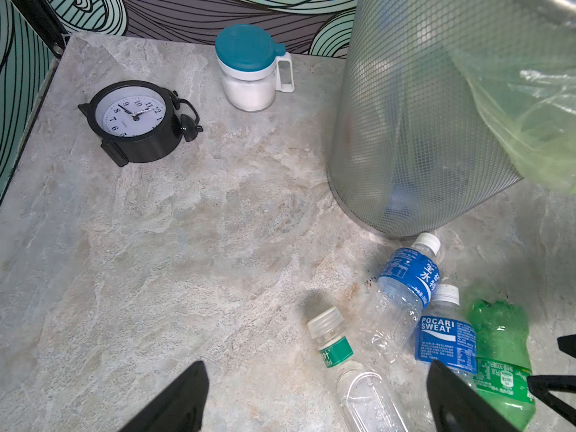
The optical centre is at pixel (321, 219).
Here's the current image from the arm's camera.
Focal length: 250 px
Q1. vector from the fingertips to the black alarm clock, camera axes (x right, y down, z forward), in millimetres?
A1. (-263, -201, 254)

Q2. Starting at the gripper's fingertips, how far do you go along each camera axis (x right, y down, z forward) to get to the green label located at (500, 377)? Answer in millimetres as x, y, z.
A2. (199, 101, 174)

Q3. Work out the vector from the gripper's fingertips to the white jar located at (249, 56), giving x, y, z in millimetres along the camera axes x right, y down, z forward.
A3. (-94, -275, 254)

